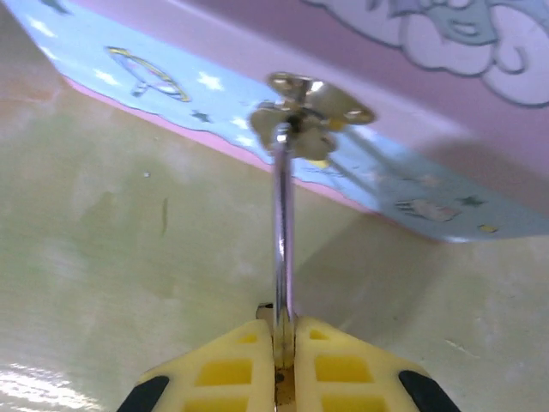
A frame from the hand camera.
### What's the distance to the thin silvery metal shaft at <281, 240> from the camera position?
8.4 cm

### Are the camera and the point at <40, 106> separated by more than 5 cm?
yes

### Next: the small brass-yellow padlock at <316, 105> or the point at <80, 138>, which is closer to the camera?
the small brass-yellow padlock at <316, 105>

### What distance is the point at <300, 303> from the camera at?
12.3 cm

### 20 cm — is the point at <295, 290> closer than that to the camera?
yes

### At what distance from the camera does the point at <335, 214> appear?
13.1 cm

